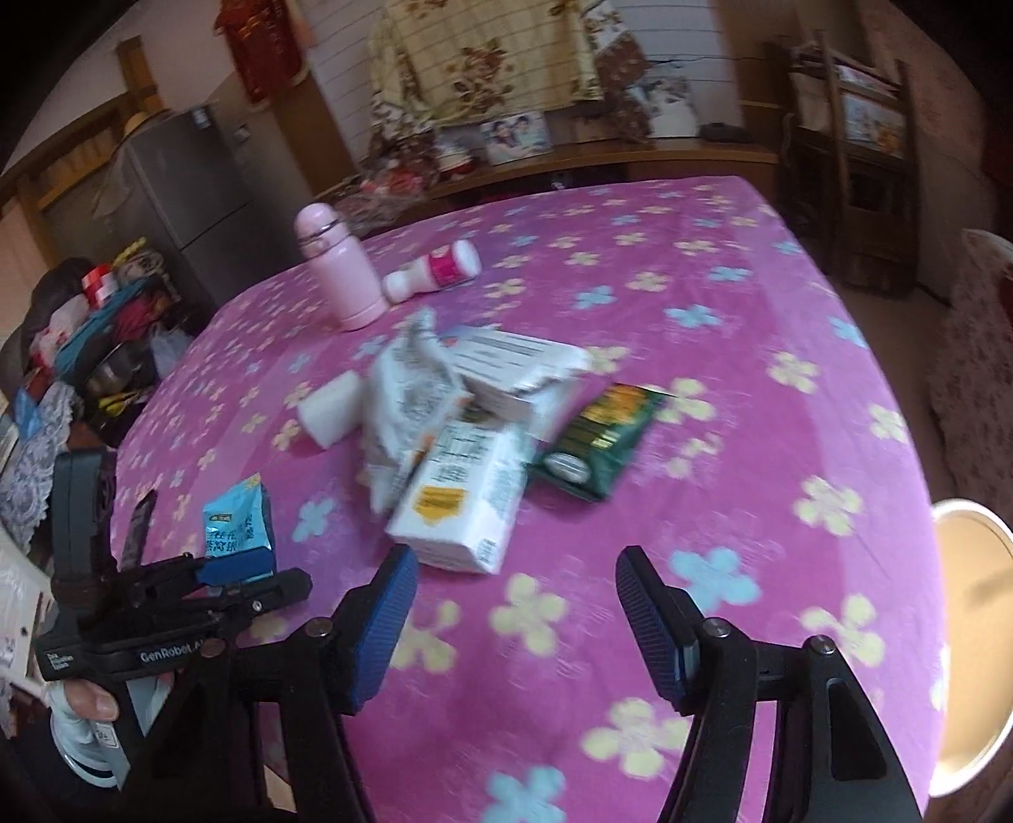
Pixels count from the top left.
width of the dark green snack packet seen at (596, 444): 4 cm
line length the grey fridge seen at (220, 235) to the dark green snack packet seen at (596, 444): 201 cm
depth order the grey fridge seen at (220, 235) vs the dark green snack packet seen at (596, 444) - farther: the grey fridge
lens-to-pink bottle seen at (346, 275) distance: 39 cm
